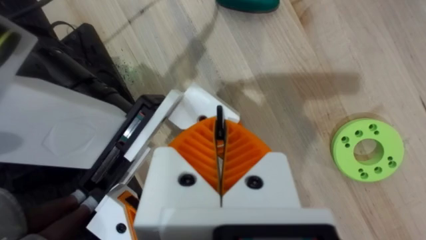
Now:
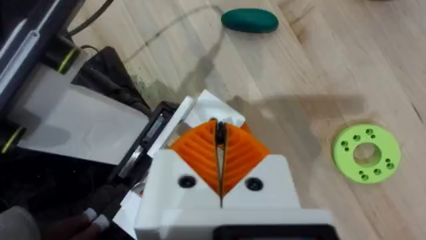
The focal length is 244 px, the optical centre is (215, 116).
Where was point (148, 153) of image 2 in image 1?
[125, 155]
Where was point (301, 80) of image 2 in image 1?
[302, 68]
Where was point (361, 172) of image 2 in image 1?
[360, 169]
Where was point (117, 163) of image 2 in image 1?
[89, 167]
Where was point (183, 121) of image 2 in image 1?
[167, 118]
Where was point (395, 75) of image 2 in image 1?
[405, 65]
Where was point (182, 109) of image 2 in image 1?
[166, 105]
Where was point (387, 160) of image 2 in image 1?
[390, 158]
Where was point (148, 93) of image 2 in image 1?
[132, 78]
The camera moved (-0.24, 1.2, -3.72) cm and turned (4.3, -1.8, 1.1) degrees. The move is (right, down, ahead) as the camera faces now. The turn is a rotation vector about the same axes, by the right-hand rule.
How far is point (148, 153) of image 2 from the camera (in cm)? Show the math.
Match in image 1: (125, 155)
Lens distortion: small
With the camera's turn undone = (125, 155) rotated by (-4.3, 1.8, -1.1) degrees = (133, 175)
Parallax in y = 175 - 153 = 22 px
Pixels from centre = 175 - 116 = 59 px
Depth = (focal length × move down - pixels from centre × move ahead) / parallax = (244 × 1.2 - 59 × (-3.72)) / 22 = (292.8 - (-219.48)) / 22 = 512.28 / 22 = 23.3 cm
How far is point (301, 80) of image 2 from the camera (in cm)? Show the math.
Match in image 1: (302, 68)
Lens distortion: small
With the camera's turn undone = (302, 68) rotated by (-4.3, 1.8, -1.1) degrees = (309, 85)
Parallax in x = 309 - 301 = 8 px, too small to triangulate
Depth ≈ 38.7 cm
